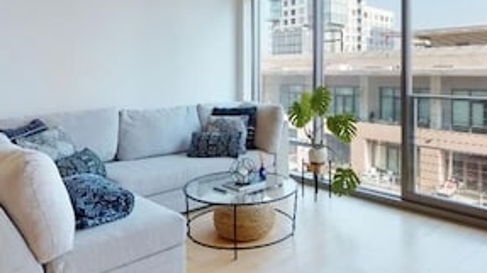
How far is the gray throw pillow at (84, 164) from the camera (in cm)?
302.5
